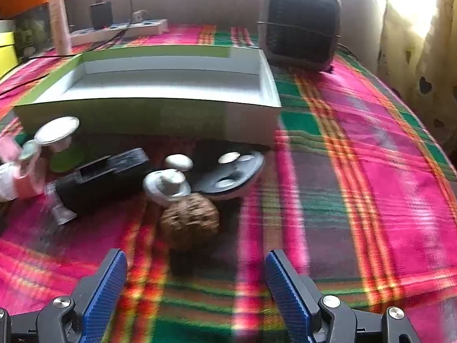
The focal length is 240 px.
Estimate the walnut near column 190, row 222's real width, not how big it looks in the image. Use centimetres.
Best guess: 2.9 centimetres.
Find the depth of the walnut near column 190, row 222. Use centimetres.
11.4 centimetres or so.
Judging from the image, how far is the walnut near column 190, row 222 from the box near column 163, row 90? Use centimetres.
Best guess: 18.2 centimetres.
